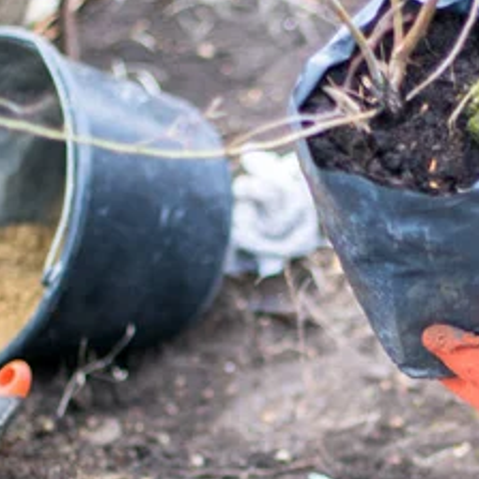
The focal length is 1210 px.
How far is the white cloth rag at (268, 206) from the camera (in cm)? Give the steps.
Edge pixels: (270, 151), (270, 277)
True size: about 27.2 cm
Size in pixels = 277 - 151 = 126 px
Depth = focal length * true size / size in pixels = 1210 * 27.2 / 126 = 261.2 cm
